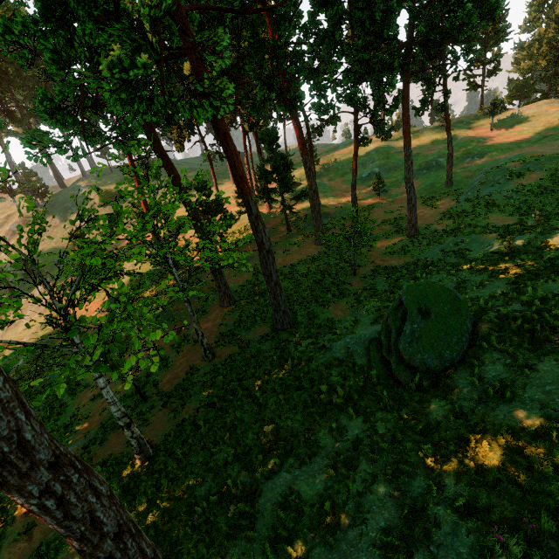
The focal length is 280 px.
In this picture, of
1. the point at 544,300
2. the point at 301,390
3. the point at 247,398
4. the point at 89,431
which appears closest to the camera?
the point at 544,300

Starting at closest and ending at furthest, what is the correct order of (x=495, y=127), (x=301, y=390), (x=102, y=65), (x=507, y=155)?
1. (x=102, y=65)
2. (x=301, y=390)
3. (x=507, y=155)
4. (x=495, y=127)

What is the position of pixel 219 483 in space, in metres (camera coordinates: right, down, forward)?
(-2.02, 6.89, 9.44)

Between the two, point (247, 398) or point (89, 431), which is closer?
point (247, 398)

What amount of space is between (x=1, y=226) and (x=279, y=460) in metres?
85.8

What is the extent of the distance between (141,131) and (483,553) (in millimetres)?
19117

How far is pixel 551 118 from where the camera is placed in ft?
134

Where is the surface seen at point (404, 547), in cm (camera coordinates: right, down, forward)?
(232, 496, 518)

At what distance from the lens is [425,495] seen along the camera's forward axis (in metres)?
5.75

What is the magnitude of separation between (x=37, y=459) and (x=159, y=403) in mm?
11822

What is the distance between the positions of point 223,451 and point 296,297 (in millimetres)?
12666

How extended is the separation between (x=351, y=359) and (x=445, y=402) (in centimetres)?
406

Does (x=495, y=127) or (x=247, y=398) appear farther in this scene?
(x=495, y=127)

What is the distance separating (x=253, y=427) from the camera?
36.2 feet

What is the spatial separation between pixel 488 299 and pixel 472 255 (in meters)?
6.77

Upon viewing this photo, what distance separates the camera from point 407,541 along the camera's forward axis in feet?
16.9

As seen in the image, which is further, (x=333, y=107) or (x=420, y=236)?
(x=420, y=236)

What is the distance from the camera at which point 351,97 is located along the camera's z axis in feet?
68.1

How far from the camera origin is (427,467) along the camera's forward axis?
6.38m

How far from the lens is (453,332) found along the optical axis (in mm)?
9164

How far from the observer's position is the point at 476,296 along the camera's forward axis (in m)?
12.5

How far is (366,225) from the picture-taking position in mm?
31375

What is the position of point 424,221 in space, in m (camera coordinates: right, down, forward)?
(14.74, -5.92, 28.50)
